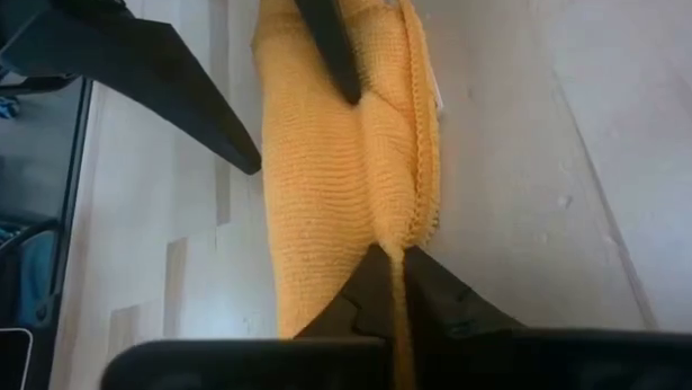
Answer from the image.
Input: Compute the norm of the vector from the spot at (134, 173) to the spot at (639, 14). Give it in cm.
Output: Around 19 cm.
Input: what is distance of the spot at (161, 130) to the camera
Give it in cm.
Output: Depth: 17 cm.
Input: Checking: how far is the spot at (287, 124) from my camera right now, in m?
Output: Roughly 0.12 m from the viewpoint.
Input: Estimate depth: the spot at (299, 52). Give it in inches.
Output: 5 in from the camera.
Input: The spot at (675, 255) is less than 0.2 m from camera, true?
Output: yes
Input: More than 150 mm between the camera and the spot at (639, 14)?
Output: no
